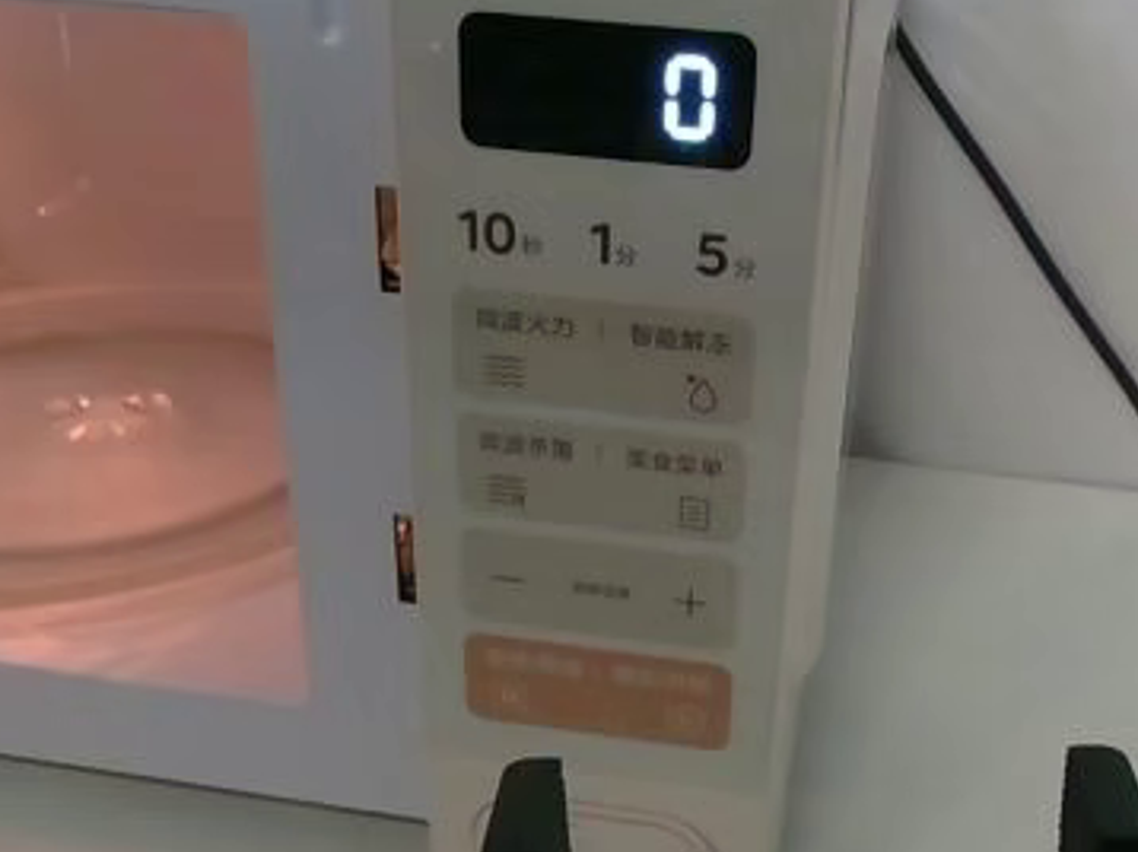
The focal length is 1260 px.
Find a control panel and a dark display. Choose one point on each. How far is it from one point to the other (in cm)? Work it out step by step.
Control panel: pixel (615, 402), depth ≈ 24.9 cm
Dark display: pixel (608, 93), depth ≈ 22.4 cm
Gap across the image ≈ 5.6 cm
Depth gap = 24.9 - 22.4 = 2.5 cm
Total distance = √(gap across the image² + depth gap²) = √(5.6² + 2.5²) = 6.1 cm
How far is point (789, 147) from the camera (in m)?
0.224
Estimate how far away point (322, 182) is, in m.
0.239
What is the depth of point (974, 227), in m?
0.539
